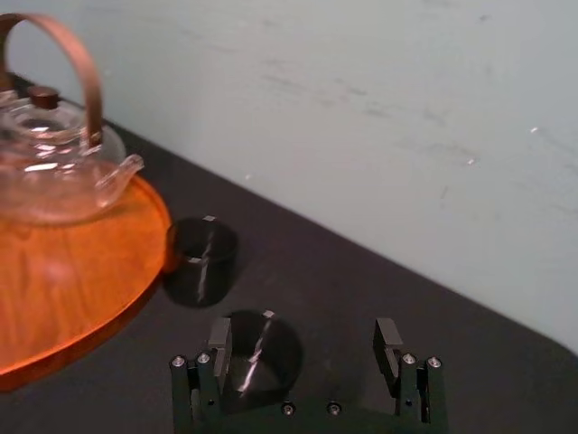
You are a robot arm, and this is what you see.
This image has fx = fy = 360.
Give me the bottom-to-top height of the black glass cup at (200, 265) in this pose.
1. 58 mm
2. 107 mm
1
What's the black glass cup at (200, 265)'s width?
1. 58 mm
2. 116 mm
1
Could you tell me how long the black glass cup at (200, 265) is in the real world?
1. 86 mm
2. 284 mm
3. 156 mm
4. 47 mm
1
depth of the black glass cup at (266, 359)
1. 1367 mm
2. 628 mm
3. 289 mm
3
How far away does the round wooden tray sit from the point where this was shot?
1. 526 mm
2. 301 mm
2
